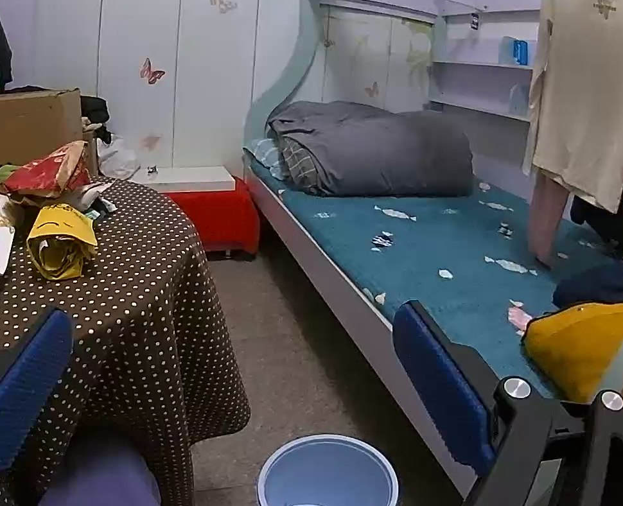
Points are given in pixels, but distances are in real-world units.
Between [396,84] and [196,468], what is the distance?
2.14 metres

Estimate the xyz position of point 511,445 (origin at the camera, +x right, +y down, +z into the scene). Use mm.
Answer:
(40, 38, 63)

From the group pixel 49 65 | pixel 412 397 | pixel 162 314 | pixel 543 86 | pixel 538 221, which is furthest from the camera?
pixel 49 65

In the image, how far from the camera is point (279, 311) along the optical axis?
1.54 metres

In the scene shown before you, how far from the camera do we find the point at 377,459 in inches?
26.39

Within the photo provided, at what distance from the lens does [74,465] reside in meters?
0.31

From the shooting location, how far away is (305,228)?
1297mm

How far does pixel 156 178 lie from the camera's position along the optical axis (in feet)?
5.54

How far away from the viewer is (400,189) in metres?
1.61

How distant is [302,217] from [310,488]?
868mm

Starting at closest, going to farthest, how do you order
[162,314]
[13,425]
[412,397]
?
[13,425], [162,314], [412,397]

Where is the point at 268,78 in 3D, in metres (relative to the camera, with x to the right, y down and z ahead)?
(-0.203, -0.889, 1.889)

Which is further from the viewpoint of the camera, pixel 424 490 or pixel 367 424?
pixel 367 424

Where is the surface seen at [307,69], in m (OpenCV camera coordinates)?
(0.006, -0.948, 1.921)

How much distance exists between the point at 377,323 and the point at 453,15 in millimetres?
1991

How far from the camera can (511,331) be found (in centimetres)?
77.5

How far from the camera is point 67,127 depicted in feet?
3.61

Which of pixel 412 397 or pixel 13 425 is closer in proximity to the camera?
pixel 13 425

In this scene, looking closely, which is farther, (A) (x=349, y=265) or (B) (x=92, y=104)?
(B) (x=92, y=104)

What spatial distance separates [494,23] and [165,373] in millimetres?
2173

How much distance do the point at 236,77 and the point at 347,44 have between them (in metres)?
0.65

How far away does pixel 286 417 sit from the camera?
1066 mm

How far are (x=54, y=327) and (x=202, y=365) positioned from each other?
446 mm
